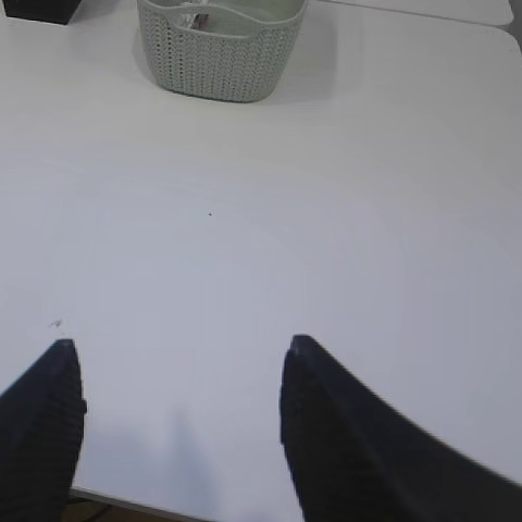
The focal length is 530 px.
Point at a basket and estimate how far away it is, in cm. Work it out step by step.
Pixel: (219, 49)
Edges: (144, 51), (290, 51)
Apparent span = 290 - 144 = 146 px
Physical span ≈ 13.5 cm
Distance from the camera = focal length · physical span / apparent span = 530 · 13.5 / 146 = 49.0 cm
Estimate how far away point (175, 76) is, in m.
0.51
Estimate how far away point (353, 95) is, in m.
0.54
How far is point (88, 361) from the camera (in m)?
0.35
